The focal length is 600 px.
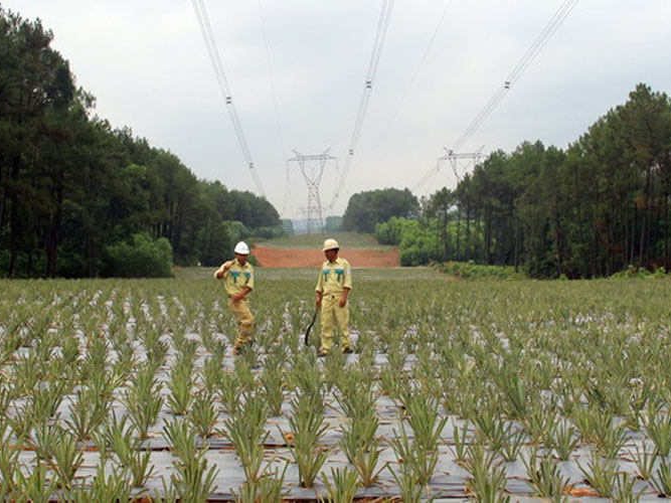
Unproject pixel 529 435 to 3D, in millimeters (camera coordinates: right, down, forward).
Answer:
(1397, 1321, 4279)

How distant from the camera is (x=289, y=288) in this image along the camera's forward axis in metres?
25.5

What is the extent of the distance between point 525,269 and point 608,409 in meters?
59.7

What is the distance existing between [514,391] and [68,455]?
11.0 ft

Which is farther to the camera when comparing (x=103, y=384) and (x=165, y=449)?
(x=103, y=384)

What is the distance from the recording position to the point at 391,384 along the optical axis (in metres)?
5.65

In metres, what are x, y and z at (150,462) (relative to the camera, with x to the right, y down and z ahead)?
(-1.20, 1.37, 3.87)

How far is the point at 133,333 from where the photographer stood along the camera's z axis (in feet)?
32.2

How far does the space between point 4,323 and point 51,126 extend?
30.4m

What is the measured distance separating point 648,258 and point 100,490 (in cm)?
5841

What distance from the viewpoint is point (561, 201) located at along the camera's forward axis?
56.8 meters

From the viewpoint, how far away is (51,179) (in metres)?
41.6

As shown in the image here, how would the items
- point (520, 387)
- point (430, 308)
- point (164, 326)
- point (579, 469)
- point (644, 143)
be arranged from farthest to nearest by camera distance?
point (644, 143)
point (430, 308)
point (164, 326)
point (520, 387)
point (579, 469)

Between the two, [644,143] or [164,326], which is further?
[644,143]

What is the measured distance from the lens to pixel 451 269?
62.1m

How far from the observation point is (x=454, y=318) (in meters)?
12.4

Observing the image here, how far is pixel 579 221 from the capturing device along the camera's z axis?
2202 inches

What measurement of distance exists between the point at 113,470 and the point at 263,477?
0.93 meters

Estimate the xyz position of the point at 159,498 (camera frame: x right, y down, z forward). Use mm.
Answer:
(-837, 1174, 2834)

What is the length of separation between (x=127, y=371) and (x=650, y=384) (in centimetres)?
519

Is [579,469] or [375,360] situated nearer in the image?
[579,469]

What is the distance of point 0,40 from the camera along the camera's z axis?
98.9ft

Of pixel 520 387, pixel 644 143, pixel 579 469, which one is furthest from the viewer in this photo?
pixel 644 143
